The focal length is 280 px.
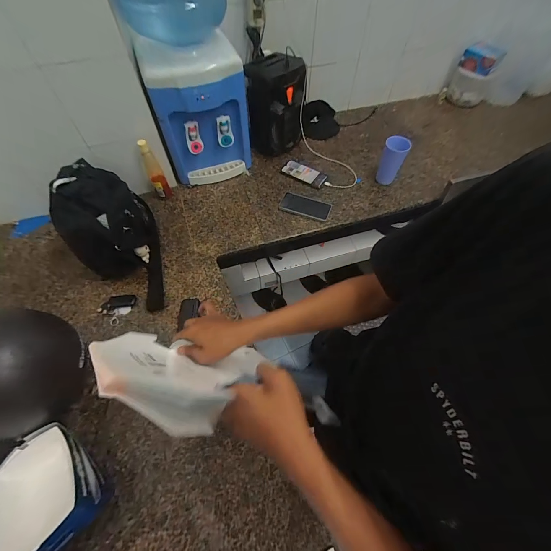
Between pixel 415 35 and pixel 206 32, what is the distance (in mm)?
842

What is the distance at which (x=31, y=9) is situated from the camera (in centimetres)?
62.1

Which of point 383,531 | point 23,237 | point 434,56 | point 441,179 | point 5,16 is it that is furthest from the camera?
point 434,56

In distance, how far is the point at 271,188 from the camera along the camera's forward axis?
98.3 centimetres

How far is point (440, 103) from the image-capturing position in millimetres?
1214

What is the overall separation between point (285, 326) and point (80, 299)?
63.3cm

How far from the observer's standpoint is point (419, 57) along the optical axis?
1116mm

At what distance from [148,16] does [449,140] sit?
1.096 metres

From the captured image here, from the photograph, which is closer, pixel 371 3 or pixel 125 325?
pixel 125 325

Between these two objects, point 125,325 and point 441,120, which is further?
point 441,120

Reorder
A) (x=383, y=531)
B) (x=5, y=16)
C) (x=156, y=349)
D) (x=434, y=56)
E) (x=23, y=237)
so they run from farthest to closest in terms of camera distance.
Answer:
1. (x=434, y=56)
2. (x=23, y=237)
3. (x=5, y=16)
4. (x=156, y=349)
5. (x=383, y=531)

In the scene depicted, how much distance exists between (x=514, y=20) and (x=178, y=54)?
126.0 cm

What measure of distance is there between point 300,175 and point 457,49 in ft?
2.773

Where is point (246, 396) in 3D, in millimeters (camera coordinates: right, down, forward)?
(-33, 136, 313)

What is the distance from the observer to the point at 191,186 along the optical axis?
0.997m

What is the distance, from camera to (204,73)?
2.309ft

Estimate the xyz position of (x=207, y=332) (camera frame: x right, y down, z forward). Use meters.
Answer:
(-0.112, 0.094, 0.460)

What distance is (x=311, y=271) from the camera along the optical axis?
1.127m

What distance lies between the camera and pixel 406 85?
118.4cm

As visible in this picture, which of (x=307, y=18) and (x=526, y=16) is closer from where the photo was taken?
(x=307, y=18)

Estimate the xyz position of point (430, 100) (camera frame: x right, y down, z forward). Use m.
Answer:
(0.690, -0.780, 1.242)

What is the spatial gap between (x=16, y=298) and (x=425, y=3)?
162.6 centimetres

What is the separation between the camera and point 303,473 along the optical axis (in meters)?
0.274
